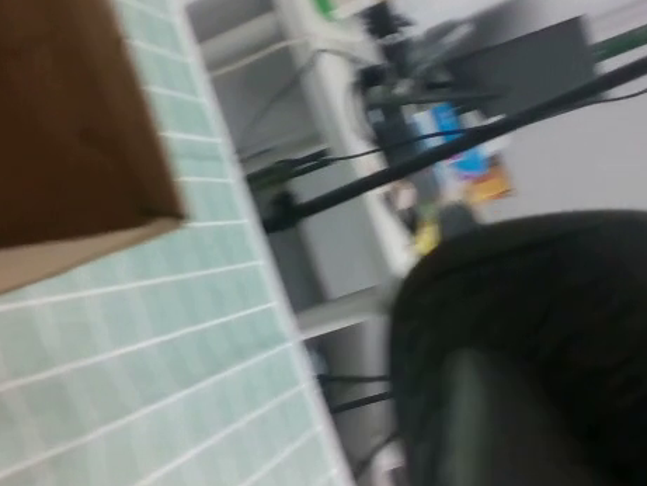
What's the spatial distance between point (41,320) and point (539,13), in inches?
Roughly 61.4 inches
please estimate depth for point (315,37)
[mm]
Roughly 1145 millimeters
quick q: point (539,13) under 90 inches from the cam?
Yes
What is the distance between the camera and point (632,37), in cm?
Roughly 219.4 centimeters
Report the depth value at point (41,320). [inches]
Roughly 17.3 inches
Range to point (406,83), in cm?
Roughly 139.3 centimeters
